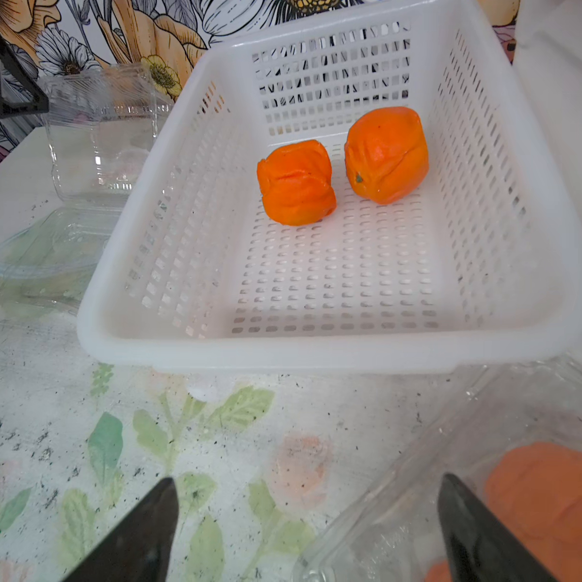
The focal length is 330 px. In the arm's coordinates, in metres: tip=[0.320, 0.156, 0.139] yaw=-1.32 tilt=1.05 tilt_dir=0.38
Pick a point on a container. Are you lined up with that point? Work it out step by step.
Container: pixel (435, 282)
Going straight down, the gripper lands at: (352, 510)
Gap right in the picture ~ 0.079 m
Gap up in the picture ~ 0.151 m
Picture right, in the arm's axes = (cos(yaw), sin(yaw)) = (cos(-1.32), sin(-1.32)) = (0.248, -0.969)
Picture up, in the arm's axes = (-sin(yaw), cos(yaw)) = (0.969, 0.248)
Move = gap right * picture right + gap up * picture up = 0.079 * (0.248, -0.969) + 0.151 * (0.969, 0.248) = (0.166, -0.039) m
New position = tip + move = (0.320, 0.156) + (0.166, -0.039) = (0.486, 0.117) m
Length of the move = sqrt(0.166**2 + (-0.039)**2) = 0.171 m
Lined up (within 0.02 m)? 0.171 >= 0.02, so no
